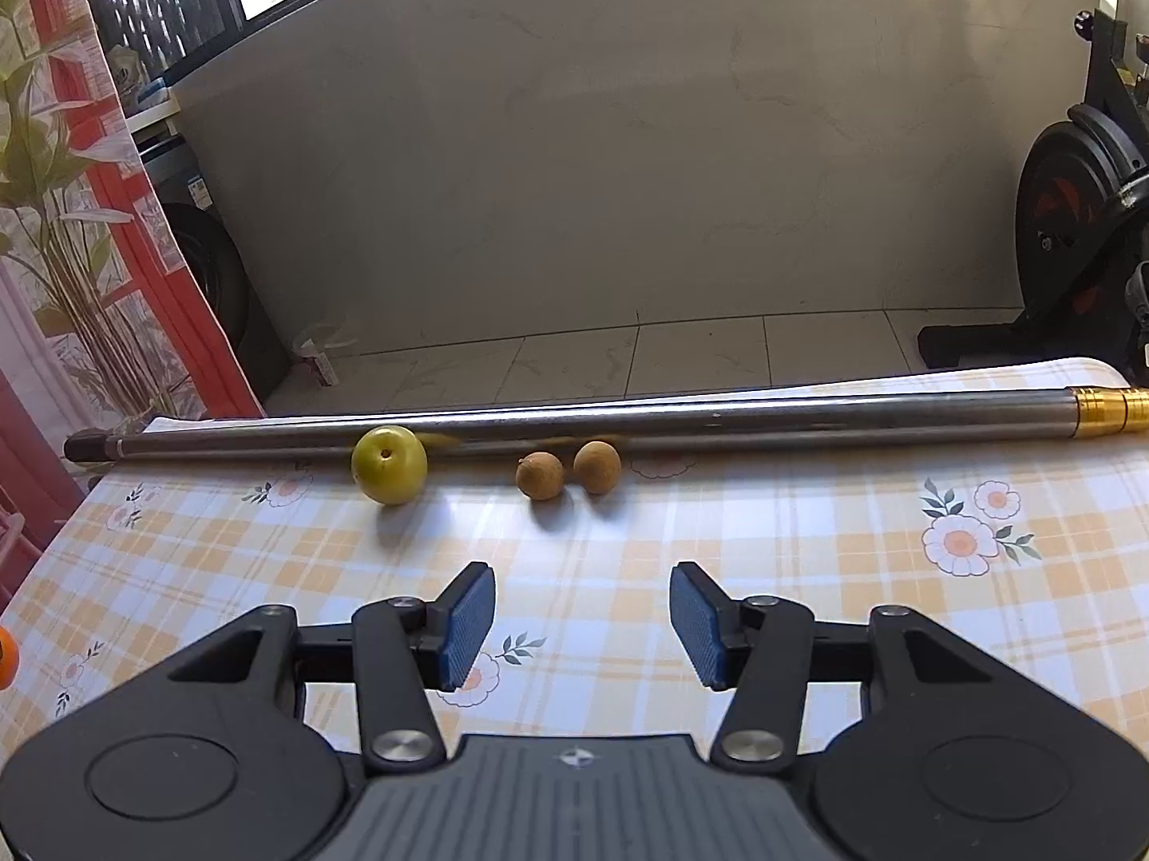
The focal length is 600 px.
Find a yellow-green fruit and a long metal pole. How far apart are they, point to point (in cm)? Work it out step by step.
Yellow-green fruit: at (388, 464), depth ≈ 33.4 cm
Long metal pole: at (582, 420), depth ≈ 34.1 cm
Offset across the image ≈ 11.5 cm
Depth offset = 34.1 − 33.4 = 0.7 cm
Distance = √(offset across the image² + depth offset²) = √(11.5² + 0.7²) = 11.5 cm
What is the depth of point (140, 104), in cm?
113.4
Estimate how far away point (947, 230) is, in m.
1.080
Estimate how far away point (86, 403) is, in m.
0.700
